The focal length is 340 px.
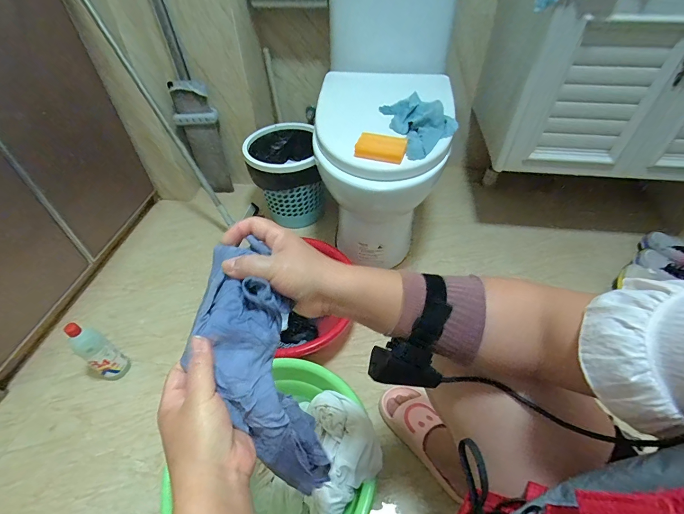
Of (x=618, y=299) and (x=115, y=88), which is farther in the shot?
(x=115, y=88)

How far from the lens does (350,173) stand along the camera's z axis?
2.356 feet

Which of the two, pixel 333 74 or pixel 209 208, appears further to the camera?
pixel 209 208

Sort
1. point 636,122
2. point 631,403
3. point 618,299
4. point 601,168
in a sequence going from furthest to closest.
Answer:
point 601,168 → point 636,122 → point 618,299 → point 631,403

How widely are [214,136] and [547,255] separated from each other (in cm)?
116.2

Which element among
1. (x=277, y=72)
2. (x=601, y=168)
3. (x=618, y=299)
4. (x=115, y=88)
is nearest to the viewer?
(x=618, y=299)

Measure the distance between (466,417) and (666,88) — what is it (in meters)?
0.85

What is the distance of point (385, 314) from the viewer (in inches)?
12.88

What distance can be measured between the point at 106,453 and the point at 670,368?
93.5cm

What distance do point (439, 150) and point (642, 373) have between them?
22.89 inches

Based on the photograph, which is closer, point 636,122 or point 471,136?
point 636,122

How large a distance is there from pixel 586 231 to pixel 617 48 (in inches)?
23.84

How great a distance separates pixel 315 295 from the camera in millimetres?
324

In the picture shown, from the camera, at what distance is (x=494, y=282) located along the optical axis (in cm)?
34.0

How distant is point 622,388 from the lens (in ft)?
0.80

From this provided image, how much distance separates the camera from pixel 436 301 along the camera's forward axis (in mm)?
322

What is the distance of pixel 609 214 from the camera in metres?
1.06

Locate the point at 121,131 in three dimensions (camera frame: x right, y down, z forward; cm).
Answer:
(-71.3, -40.7, 108.9)

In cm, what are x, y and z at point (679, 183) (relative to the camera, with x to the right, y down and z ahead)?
(90.7, -19.7, 90.5)

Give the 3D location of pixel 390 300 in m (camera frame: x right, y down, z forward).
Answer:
(0.047, 0.042, 0.324)

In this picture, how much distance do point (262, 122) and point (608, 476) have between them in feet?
4.18

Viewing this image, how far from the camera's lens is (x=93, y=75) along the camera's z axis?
963 mm

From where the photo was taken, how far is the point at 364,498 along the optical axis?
0.58m
